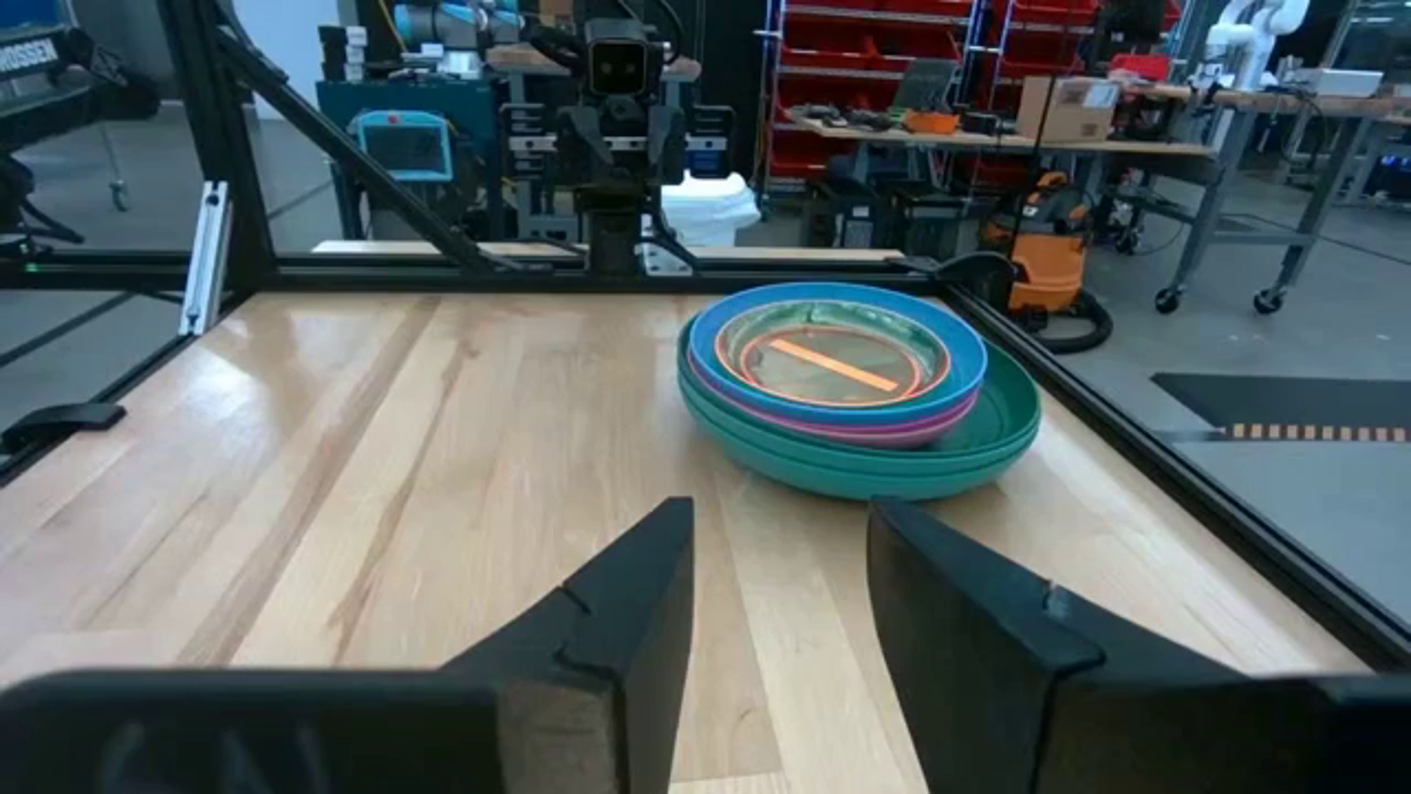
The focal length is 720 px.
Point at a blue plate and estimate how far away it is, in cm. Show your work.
Position in the image: (957, 334)
Opposite edges: (691, 355), (986, 355)
Size in the image = 986 - 691 = 295 px
Actual size ≈ 19.2 cm
Depth = focal length · actual size / size in the image = 720 · 19.2 / 295 = 46.9 cm
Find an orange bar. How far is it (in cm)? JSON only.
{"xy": [781, 345], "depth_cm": 51.5}
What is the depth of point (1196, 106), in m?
3.122
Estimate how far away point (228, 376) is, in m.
0.547
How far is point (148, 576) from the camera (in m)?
0.356
